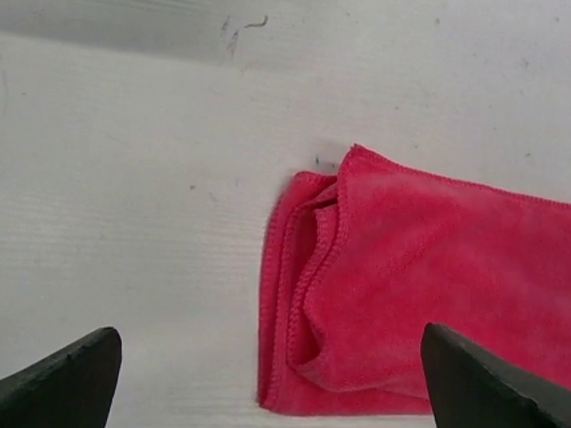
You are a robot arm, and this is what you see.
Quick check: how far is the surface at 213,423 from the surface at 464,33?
approximately 0.303 m

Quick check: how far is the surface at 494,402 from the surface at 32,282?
approximately 0.242 m

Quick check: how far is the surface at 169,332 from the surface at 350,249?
approximately 0.114 m

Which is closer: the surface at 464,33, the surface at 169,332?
the surface at 169,332

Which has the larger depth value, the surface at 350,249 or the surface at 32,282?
the surface at 350,249

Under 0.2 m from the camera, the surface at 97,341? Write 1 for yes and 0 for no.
1

